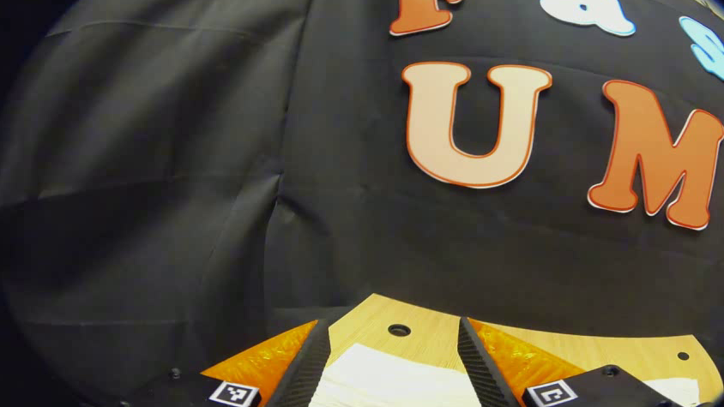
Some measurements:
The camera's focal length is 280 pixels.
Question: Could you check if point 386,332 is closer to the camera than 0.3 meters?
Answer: no

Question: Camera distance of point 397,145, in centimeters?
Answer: Maybe 58.8 centimeters.

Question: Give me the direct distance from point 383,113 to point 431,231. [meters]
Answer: About 0.322 meters.

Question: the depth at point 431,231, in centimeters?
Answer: Maybe 57.8 centimeters.

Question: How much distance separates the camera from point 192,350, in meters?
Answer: Close to 0.494 meters.

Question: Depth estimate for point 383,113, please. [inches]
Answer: 23.4 inches, roughly.

